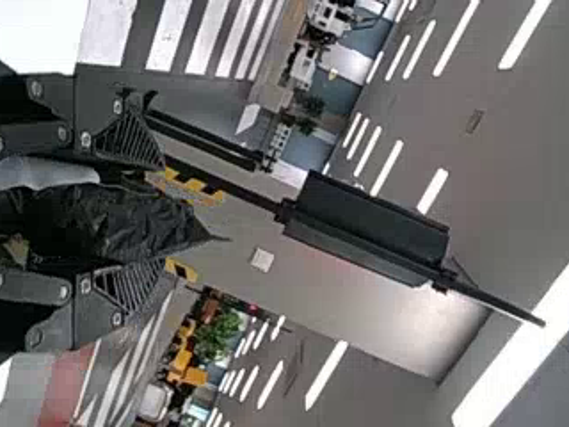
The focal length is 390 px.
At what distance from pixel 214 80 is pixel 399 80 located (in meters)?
5.419

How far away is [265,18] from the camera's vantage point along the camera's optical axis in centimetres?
479.1

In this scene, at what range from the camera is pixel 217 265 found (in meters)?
2.483

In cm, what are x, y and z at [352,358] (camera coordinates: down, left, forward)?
(163.8, -77.3, 433.8)

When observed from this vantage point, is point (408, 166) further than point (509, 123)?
Yes

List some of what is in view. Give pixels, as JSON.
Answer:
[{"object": "crumpled package", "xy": [105, 221]}]

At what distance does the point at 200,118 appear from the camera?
151.87 inches

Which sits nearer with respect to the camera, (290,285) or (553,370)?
(553,370)

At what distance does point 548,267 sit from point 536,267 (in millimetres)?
101

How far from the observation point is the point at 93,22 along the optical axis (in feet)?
5.289

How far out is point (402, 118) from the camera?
6.618 metres

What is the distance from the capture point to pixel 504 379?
2102 mm

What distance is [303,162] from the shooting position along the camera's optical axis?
11.213 m

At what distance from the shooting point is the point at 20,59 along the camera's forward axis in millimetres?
400

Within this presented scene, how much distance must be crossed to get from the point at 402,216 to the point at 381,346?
1.207m

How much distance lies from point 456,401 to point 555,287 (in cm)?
94.7

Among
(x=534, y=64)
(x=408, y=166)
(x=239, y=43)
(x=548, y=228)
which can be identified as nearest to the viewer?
(x=548, y=228)

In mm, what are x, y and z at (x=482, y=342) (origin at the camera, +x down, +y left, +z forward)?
(811, -1245, 2397)
